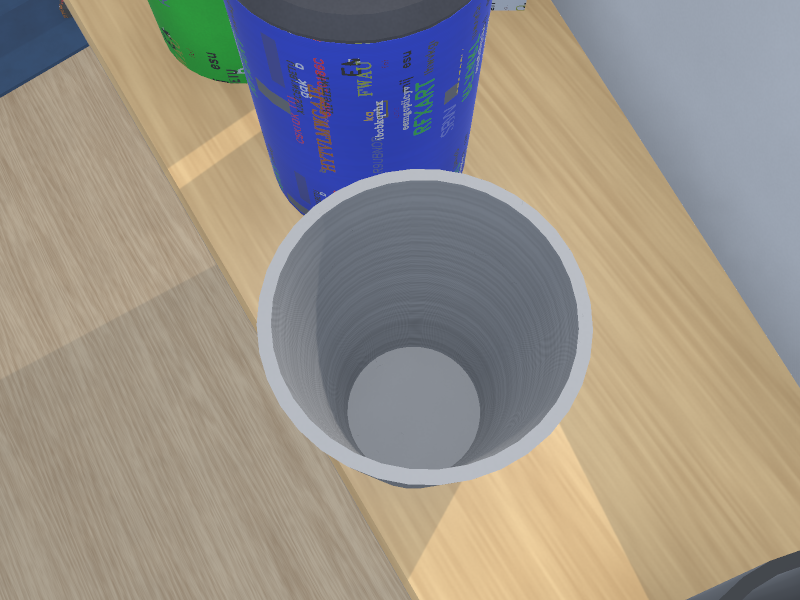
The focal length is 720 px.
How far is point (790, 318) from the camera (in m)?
0.24
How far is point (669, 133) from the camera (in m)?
0.26
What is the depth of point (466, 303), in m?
0.21
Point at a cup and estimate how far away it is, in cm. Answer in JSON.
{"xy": [424, 327], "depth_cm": 23.4}
